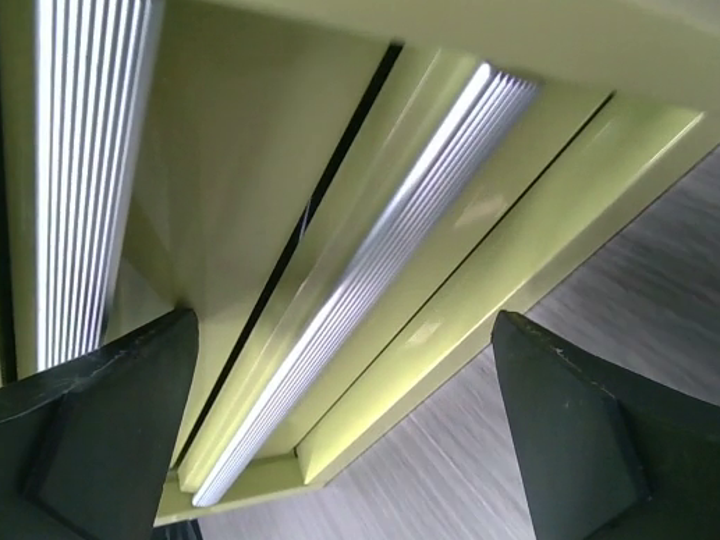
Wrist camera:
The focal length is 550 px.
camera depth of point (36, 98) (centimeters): 8
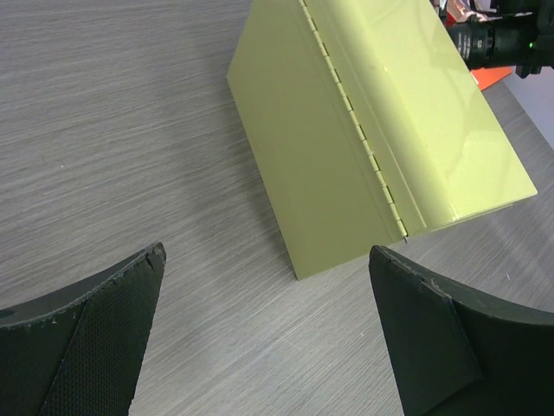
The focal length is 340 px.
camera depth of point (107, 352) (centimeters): 10
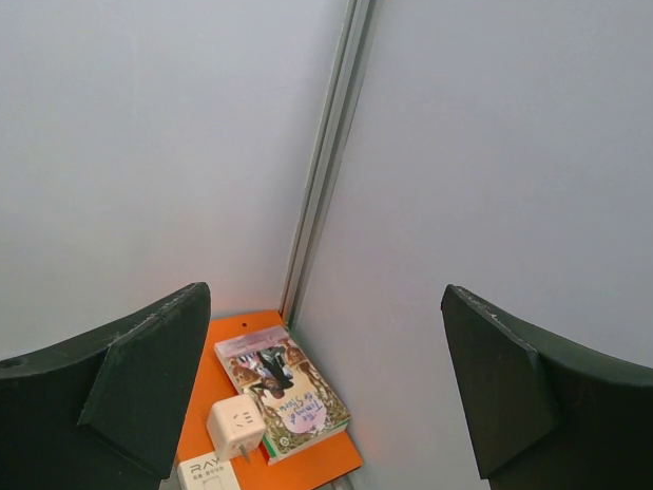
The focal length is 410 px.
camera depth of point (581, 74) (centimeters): 30
